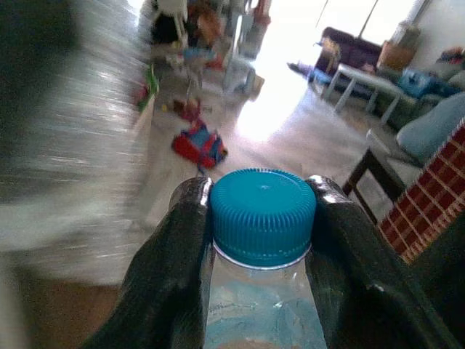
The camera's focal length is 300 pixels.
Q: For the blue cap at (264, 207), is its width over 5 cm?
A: no
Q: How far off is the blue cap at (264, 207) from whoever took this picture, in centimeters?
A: About 7.5 cm.
